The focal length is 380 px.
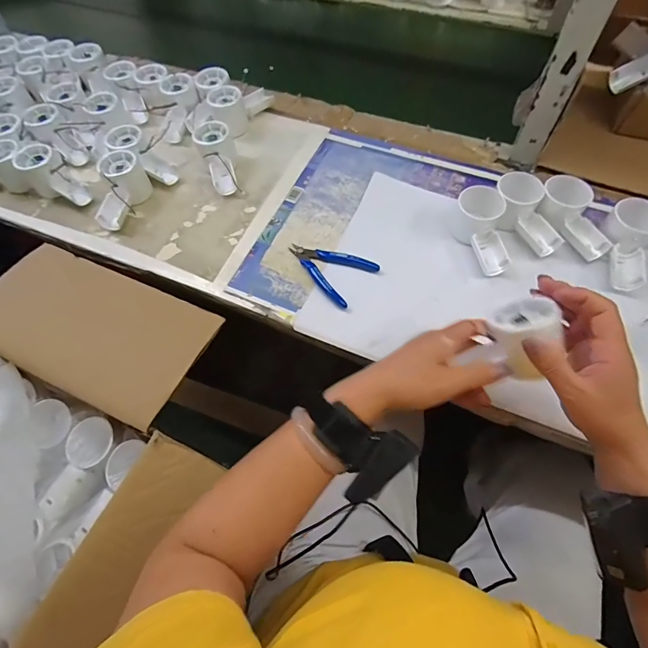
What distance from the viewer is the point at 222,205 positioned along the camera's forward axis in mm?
576

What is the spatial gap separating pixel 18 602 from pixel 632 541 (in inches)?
20.39

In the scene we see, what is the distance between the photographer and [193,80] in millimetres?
648

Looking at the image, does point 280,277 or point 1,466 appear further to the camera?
point 280,277

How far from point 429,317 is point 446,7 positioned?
0.826m

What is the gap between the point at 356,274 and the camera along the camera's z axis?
503 mm

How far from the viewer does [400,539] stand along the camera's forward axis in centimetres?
50.9

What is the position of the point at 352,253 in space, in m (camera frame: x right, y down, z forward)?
(0.038, -0.096, 0.516)

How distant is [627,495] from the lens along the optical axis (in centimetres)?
28.6

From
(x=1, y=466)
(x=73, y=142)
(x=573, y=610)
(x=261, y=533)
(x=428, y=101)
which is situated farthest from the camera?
(x=428, y=101)

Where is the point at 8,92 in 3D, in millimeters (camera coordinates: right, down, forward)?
(-550, -404, 659)

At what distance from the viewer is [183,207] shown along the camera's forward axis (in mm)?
577

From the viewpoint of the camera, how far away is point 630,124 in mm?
612

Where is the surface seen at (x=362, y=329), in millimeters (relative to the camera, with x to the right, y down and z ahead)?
(48, 7, 472)

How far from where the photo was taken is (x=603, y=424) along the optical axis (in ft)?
0.968

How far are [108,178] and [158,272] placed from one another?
16.3cm

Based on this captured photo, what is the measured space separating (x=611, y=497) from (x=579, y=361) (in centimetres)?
11.6

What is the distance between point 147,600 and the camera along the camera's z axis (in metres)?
0.266

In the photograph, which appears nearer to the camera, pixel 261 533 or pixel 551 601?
pixel 261 533

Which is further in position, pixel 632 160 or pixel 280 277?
pixel 632 160

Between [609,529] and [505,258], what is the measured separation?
0.312 metres

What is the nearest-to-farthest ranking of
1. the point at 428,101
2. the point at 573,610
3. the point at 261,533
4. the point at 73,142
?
1. the point at 261,533
2. the point at 573,610
3. the point at 73,142
4. the point at 428,101

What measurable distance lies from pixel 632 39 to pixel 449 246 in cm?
47.3
